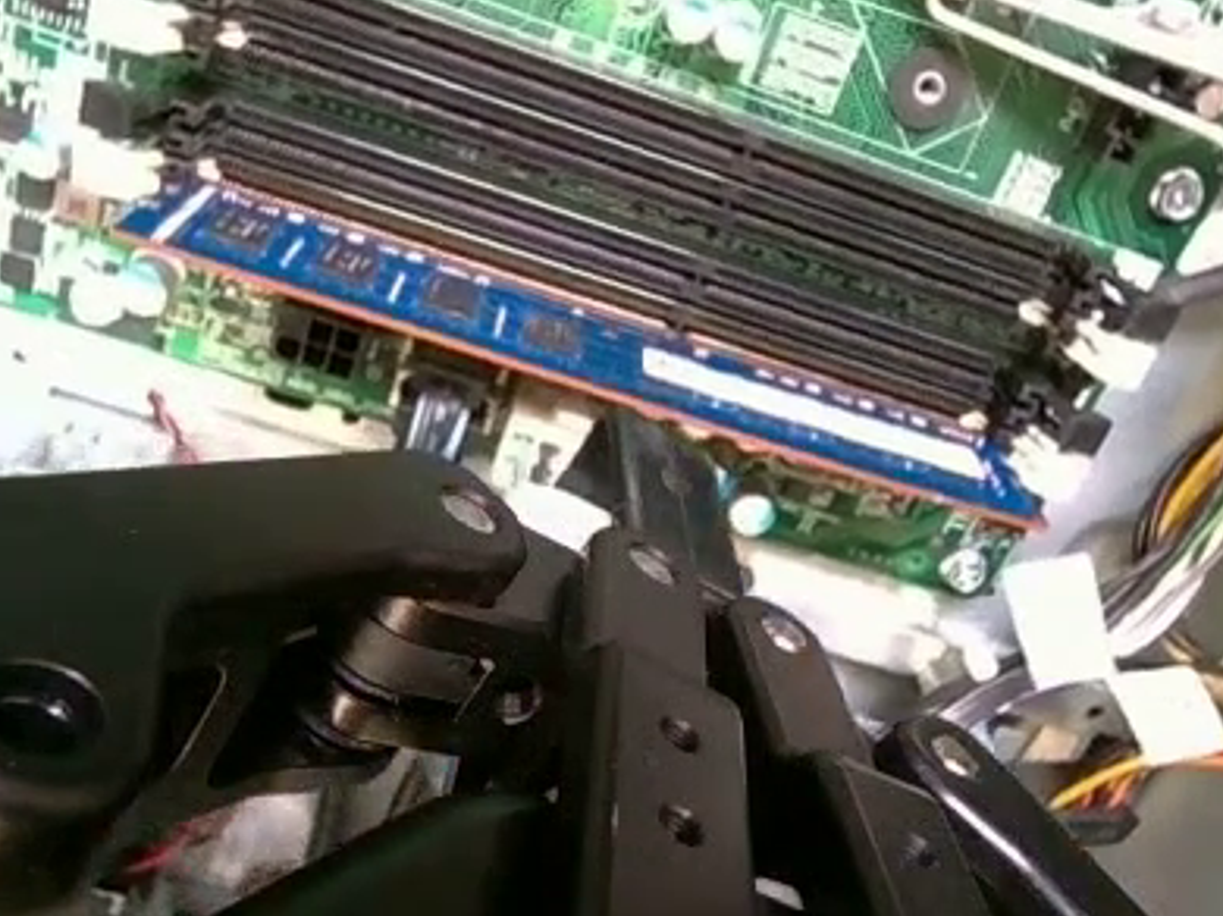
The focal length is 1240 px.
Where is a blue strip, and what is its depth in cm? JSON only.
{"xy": [233, 230], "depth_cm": 16.8}
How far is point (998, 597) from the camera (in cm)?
23.3
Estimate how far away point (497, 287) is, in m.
0.186
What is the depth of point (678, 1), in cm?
17.5
